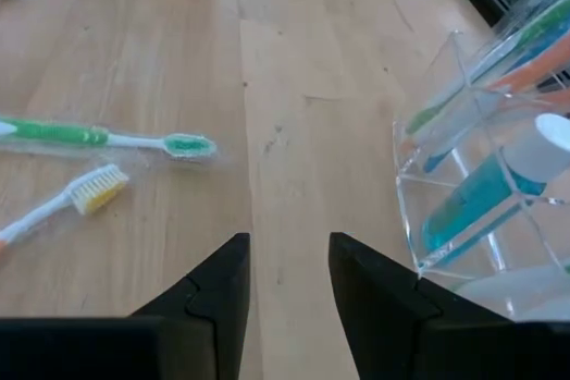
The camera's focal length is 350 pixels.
Operator: Please report the left/right offset of the orange toothbrush at (8,241) from the gripper. Report lengths in cm. No need to be exact.
Robot: 13 cm to the left
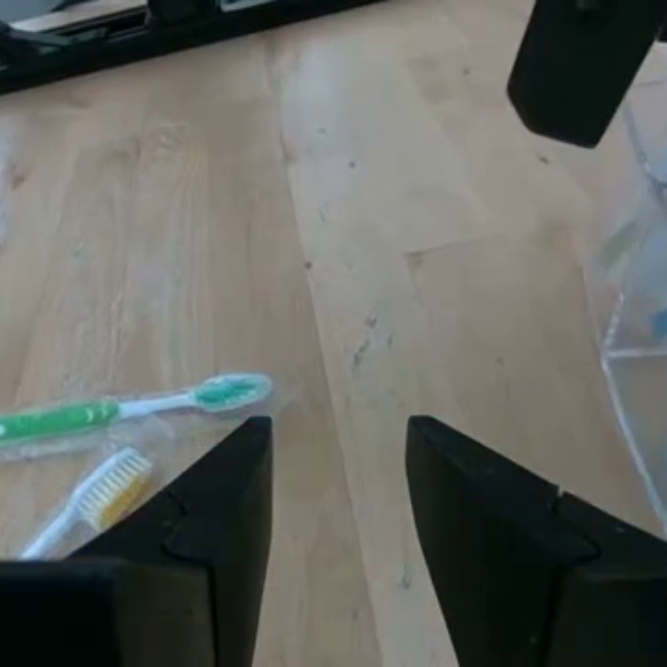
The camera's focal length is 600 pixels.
Operator: Please report the left/right offset of the cup at (649,401) from the gripper. Report lengths in cm. No need to be exact.
Robot: 12 cm to the right
